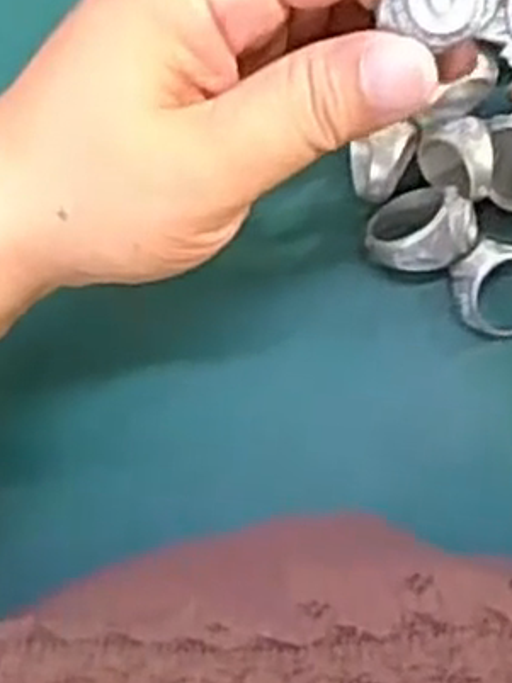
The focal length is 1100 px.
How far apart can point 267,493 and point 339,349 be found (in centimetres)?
5.2

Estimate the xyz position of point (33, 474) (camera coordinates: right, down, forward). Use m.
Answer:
(-0.072, 0.043, 0.351)

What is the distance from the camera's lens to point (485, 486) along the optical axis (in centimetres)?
34.2

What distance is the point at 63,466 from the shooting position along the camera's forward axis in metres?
0.352

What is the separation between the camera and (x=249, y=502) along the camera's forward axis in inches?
13.97

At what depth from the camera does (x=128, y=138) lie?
0.235 metres

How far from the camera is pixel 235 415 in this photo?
13.93 inches

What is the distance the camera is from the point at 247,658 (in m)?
0.249

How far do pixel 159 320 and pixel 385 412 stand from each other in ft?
0.250

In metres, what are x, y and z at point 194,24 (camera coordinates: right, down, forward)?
(-0.013, -0.063, 0.232)

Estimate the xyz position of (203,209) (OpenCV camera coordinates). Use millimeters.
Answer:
(-12, -28, 240)

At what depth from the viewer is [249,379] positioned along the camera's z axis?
13.87 inches

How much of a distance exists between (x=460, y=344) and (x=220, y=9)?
5.73 inches

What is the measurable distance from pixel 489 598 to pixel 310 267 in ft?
0.398

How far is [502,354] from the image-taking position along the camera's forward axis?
34.0 cm

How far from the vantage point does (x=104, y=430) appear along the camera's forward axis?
0.353 m

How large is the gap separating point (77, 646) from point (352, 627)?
6.7 cm

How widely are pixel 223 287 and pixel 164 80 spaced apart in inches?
4.75
